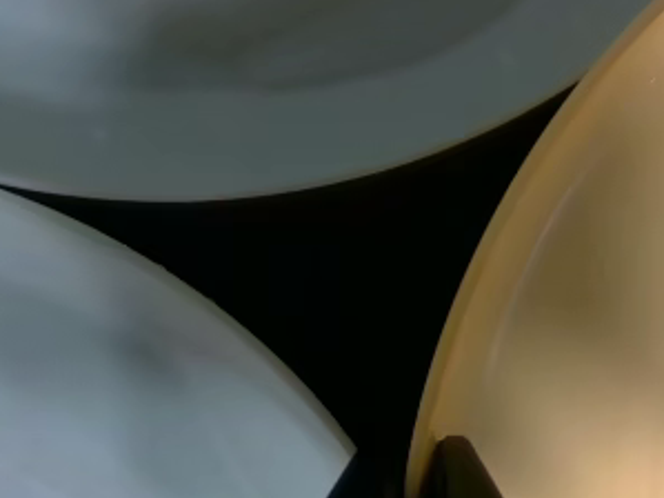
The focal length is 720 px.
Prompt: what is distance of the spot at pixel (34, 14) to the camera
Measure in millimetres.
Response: Roughly 113 millimetres from the viewpoint.

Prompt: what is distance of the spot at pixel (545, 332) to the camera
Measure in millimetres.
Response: Roughly 104 millimetres from the viewpoint.

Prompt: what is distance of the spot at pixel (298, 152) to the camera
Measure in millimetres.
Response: Roughly 107 millimetres from the viewpoint.

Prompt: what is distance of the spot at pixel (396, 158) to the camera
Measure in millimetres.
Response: Roughly 102 millimetres from the viewpoint.

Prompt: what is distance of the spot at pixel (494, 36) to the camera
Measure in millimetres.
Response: Roughly 106 millimetres from the viewpoint.

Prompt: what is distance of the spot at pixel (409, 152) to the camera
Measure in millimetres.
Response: Roughly 103 millimetres from the viewpoint.

